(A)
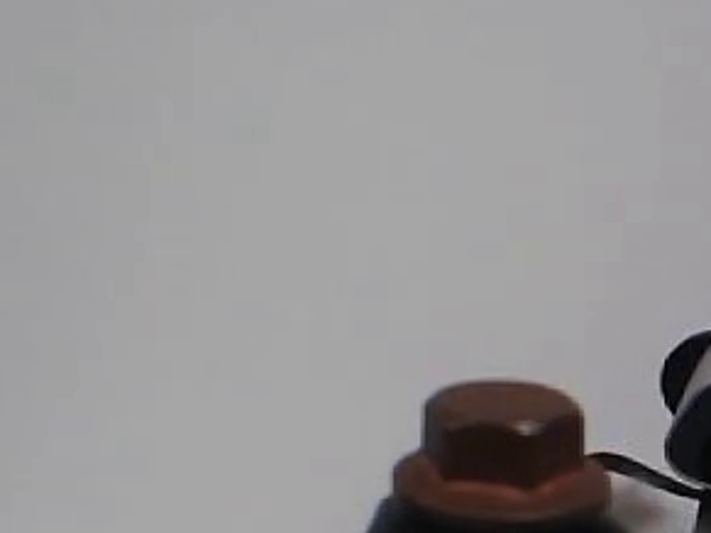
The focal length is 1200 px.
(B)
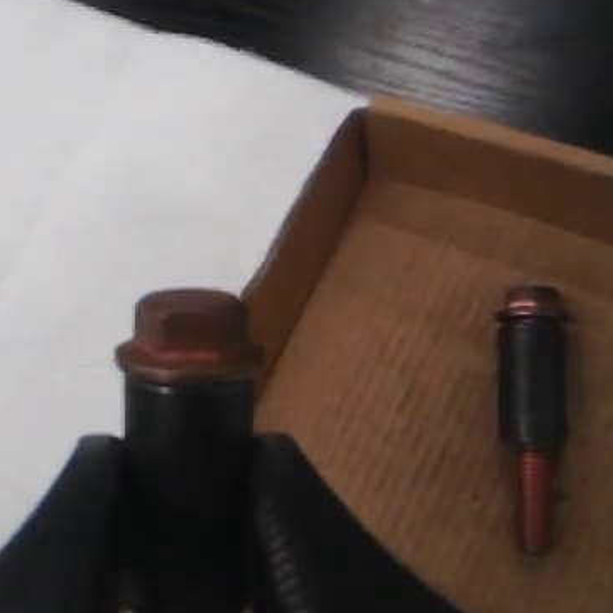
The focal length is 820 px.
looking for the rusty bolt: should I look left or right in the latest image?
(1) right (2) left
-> 2
